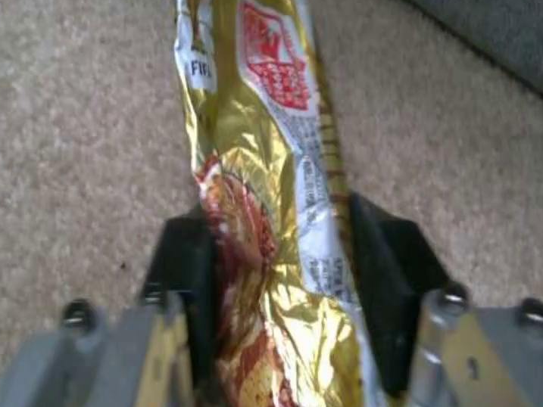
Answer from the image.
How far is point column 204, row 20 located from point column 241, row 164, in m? 0.044
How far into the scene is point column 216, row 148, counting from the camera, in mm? 134
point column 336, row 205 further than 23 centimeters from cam Nope.
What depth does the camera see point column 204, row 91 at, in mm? 137
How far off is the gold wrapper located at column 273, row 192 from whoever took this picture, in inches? 5.1
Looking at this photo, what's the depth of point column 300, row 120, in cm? 14.1
